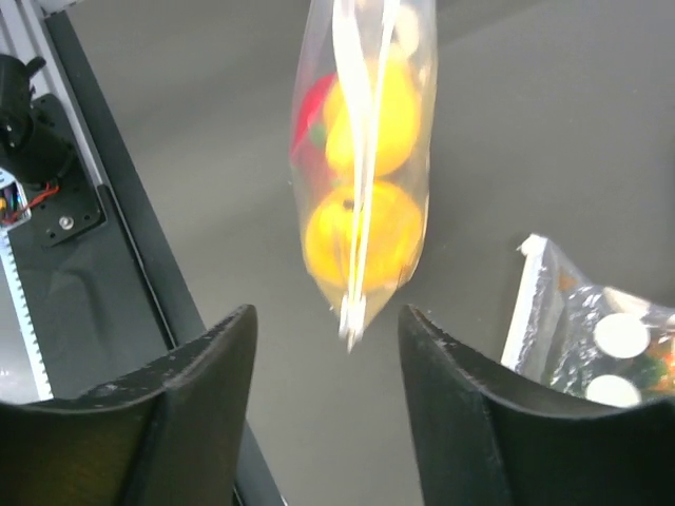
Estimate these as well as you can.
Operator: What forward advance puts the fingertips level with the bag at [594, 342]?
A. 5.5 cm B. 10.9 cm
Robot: A
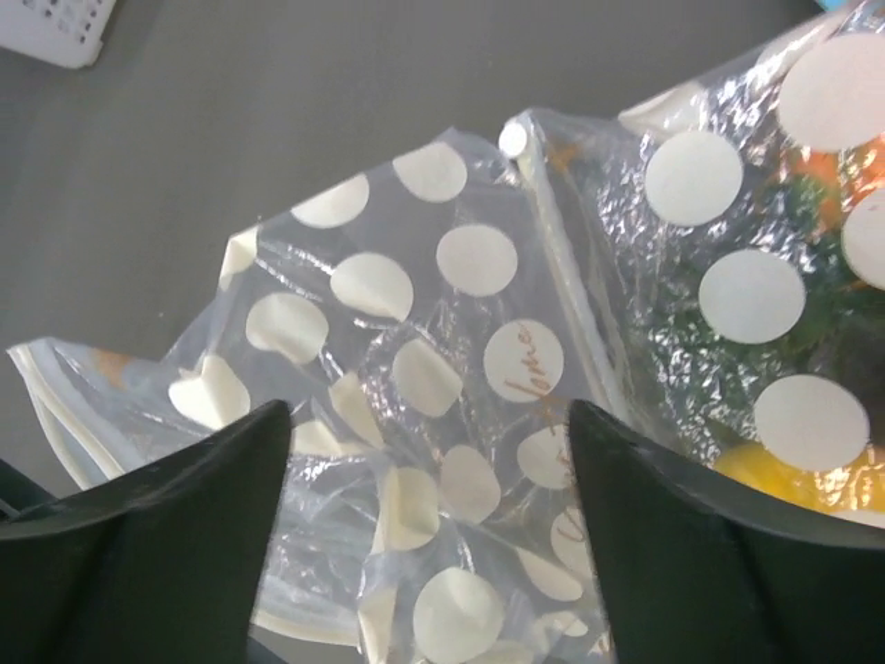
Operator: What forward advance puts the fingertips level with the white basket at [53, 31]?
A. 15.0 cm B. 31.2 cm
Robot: B
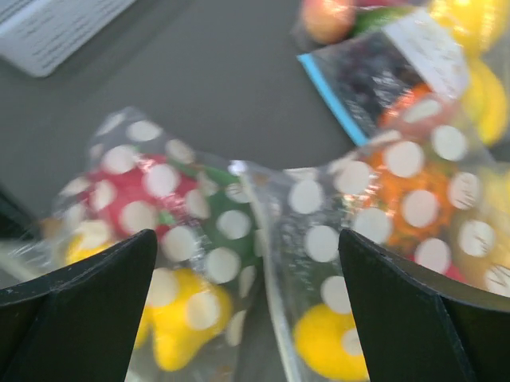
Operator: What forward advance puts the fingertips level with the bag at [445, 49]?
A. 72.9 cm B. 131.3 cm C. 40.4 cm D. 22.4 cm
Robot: D
